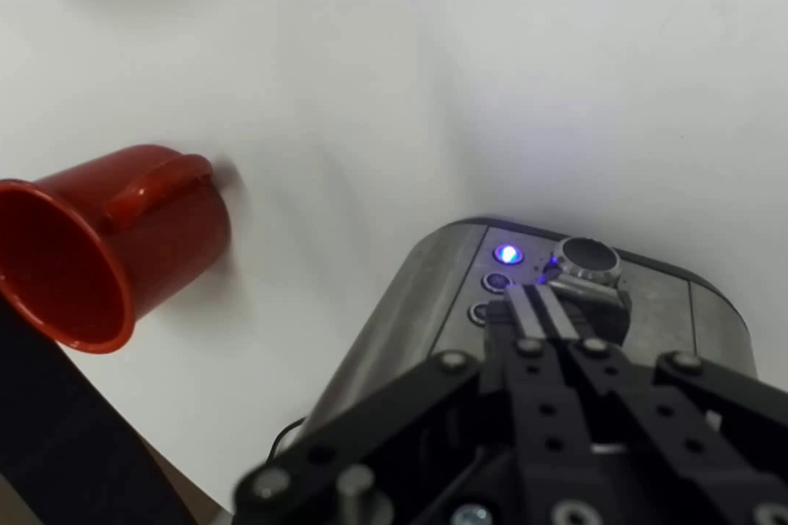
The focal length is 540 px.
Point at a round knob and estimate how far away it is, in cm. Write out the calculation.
Position in the image: (585, 259)
Edges: (555, 249), (621, 269)
Apparent span = sqrt((621 - 555)^2 + (269 - 249)^2) = 69 px
Physical span ≈ 2.3 cm
Depth = focal length * physical span / apparent span = 540 * 2.3 / 69 = 18.0 cm
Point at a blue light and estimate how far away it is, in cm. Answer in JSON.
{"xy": [507, 254], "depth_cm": 21.6}
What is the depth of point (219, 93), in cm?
28.3
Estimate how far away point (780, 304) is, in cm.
23.9
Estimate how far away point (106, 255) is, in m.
0.233
